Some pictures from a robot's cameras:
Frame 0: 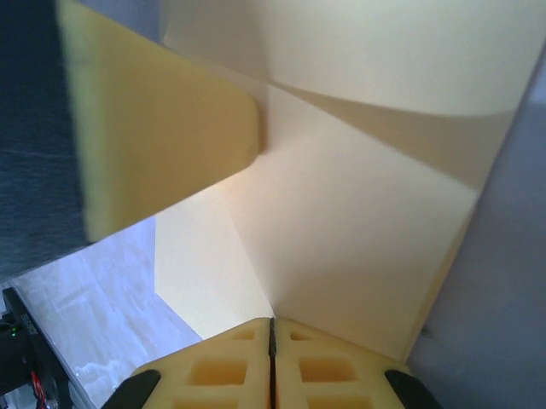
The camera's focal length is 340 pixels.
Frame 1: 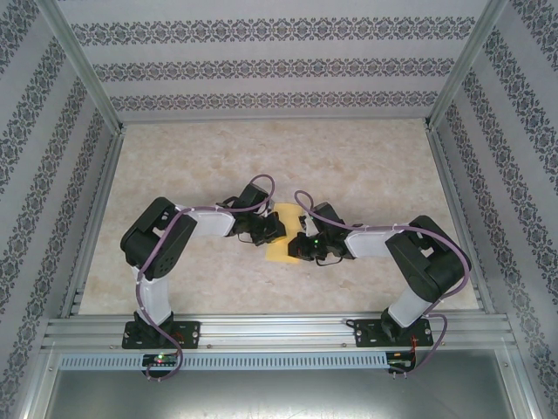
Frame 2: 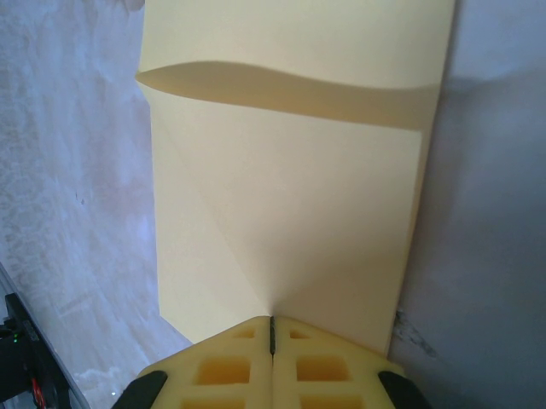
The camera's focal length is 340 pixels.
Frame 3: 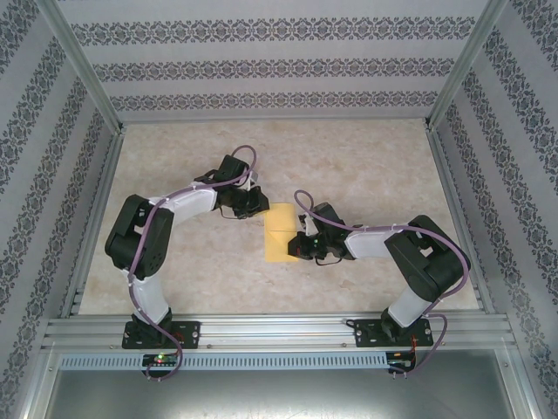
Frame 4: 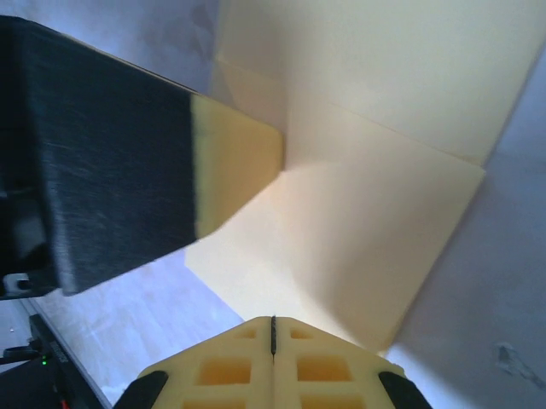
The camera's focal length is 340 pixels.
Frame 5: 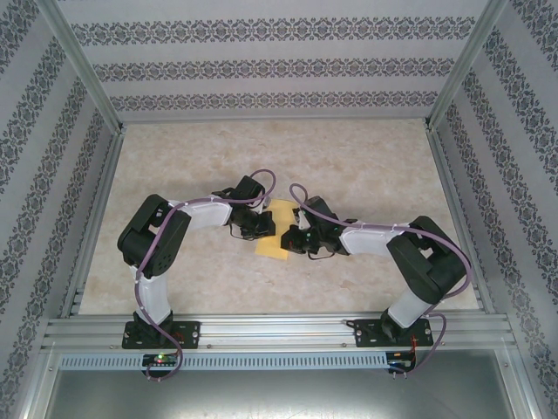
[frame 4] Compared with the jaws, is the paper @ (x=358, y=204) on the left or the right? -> right
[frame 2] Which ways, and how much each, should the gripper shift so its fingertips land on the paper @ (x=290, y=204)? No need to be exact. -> 0.00 meters right, then 0.04 meters up, then 0.00 meters forward
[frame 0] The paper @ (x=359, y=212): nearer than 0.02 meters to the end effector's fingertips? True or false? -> false
